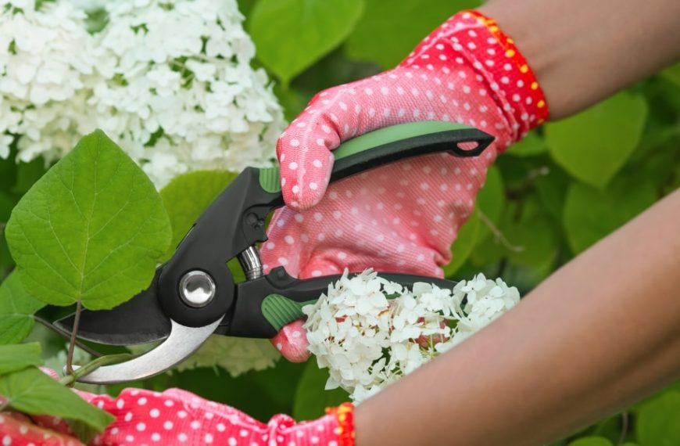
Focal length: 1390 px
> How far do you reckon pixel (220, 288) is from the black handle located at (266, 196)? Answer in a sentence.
It's about 4.3 cm.
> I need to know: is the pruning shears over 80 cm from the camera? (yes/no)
no
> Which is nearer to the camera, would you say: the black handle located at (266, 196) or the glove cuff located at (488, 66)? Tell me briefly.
Looks like the black handle.
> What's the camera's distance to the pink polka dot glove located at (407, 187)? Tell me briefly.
About 65.7 cm.
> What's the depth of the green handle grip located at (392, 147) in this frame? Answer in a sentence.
I'd say 59.6 cm.
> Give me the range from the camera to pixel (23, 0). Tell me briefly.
Somewhere near 66.0 cm.
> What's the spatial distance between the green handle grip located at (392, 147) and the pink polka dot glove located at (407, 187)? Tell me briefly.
Estimated: 6.4 cm.
